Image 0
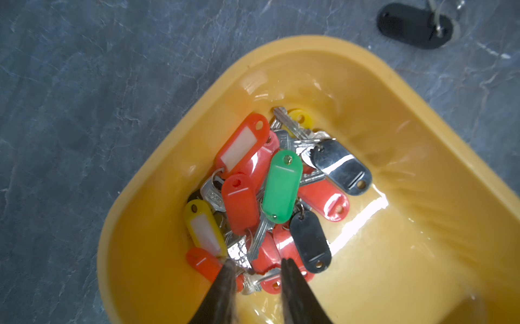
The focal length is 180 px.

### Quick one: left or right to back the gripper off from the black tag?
left

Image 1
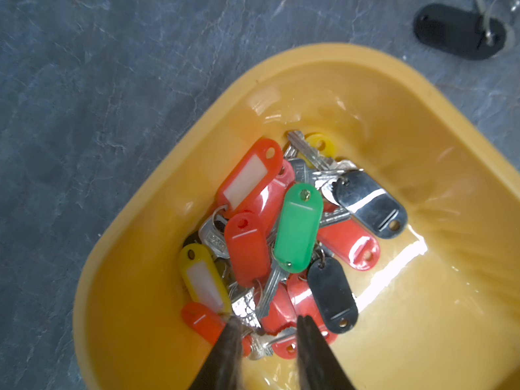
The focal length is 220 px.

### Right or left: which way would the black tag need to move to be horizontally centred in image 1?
left

